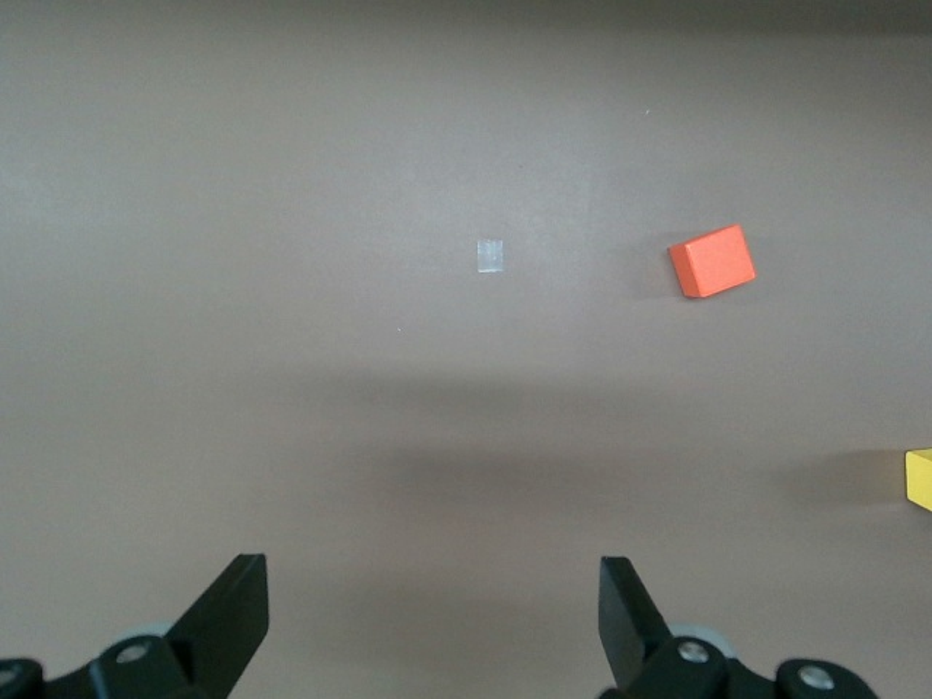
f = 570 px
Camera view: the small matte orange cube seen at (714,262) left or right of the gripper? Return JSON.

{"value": "right"}

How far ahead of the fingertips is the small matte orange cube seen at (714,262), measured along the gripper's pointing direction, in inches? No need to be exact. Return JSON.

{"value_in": 13}

